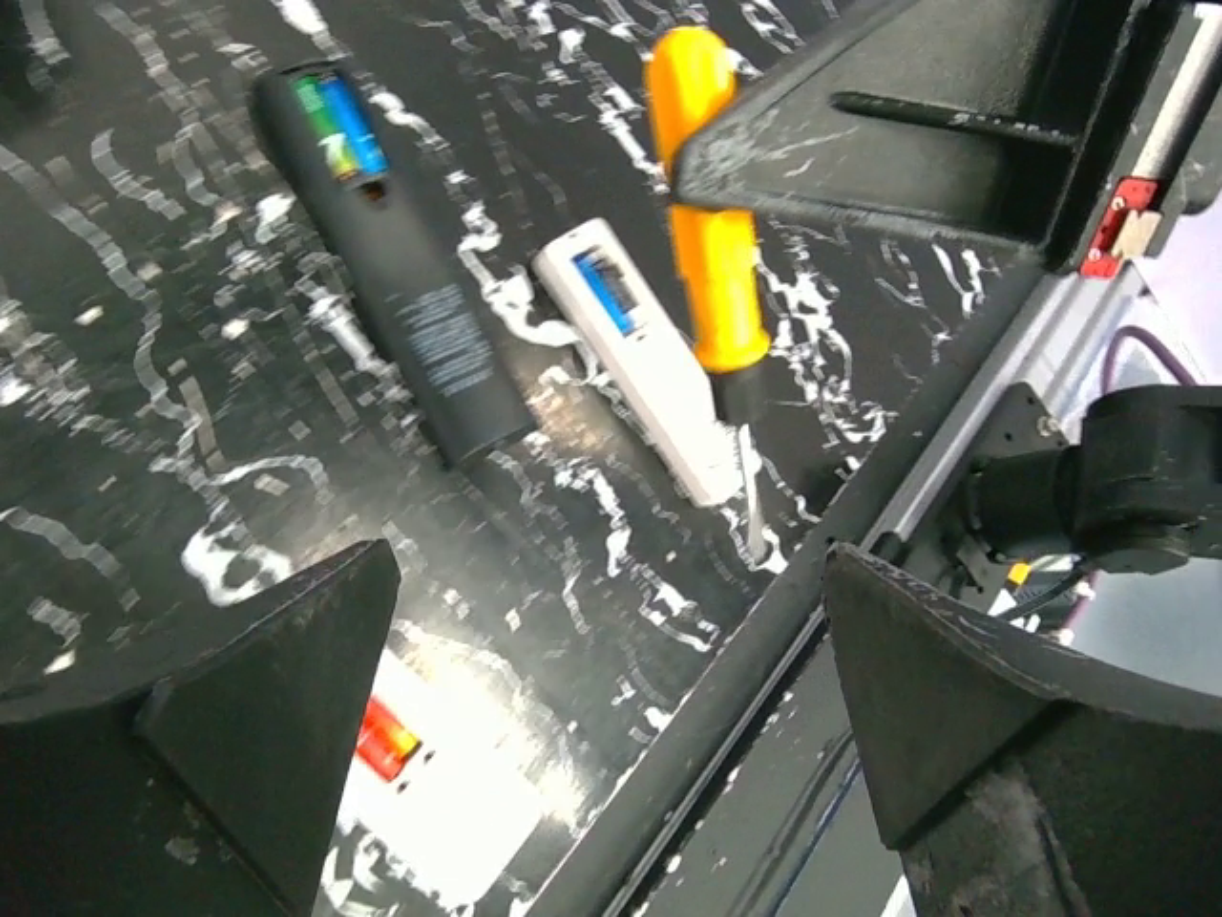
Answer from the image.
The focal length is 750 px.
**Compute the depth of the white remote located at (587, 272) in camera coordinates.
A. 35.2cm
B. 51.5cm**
A

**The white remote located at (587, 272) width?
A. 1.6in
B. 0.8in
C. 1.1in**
A

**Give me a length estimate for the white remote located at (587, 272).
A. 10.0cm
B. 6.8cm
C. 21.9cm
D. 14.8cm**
D

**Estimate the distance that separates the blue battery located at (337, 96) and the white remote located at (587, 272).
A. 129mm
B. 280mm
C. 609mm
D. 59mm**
A

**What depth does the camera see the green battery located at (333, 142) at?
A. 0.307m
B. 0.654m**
A

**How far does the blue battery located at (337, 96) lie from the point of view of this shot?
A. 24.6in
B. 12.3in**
B

